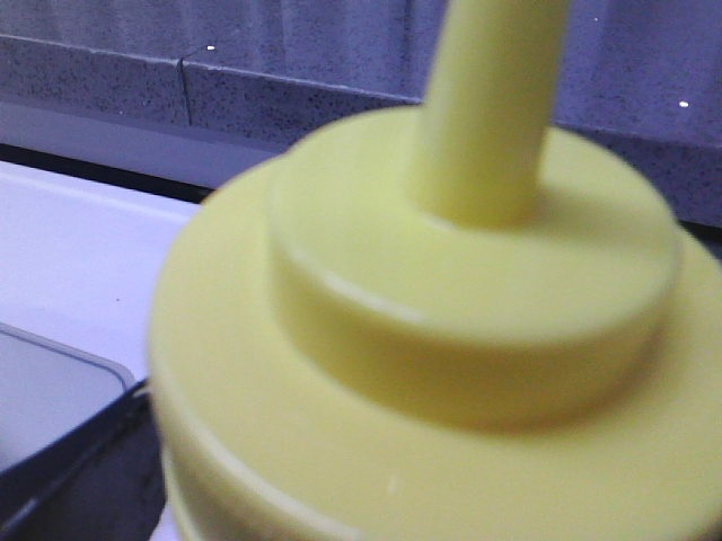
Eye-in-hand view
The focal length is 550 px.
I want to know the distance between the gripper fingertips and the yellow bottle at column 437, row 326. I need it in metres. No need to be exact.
0.07 metres
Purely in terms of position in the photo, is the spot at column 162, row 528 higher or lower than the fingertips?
lower
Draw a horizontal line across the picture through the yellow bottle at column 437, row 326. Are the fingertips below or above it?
below
